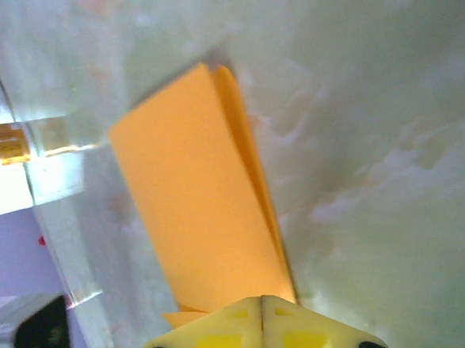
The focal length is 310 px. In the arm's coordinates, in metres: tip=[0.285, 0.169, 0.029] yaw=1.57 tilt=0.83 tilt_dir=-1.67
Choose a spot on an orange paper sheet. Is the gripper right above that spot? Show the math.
Orange paper sheet: at (184, 146)
Spot straight below the gripper: (299, 284)
Gap right in the picture ≈ -0.056 m
Gap up in the picture ≈ 0.040 m
Picture right, in the arm's axes = (cos(yaw), sin(yaw)) = (cos(1.57), sin(1.57)) = (0.001, 1.000)
Picture up, in the arm's axes = (-sin(yaw), cos(yaw)) = (-1.000, 0.001)
Move = gap right * picture right + gap up * picture up = -0.056 * (0.001, 1.000) + 0.040 * (-1.000, 0.001) = (-0.040, -0.056) m
New position = tip + move = (0.285, 0.169) + (-0.040, -0.056) = (0.245, 0.113) m
Distance to move = sqrt((-0.040)^2 + (-0.056)^2) = 0.069 m
Lined up (within 0.02 m)? 0.069 >= 0.02, so no
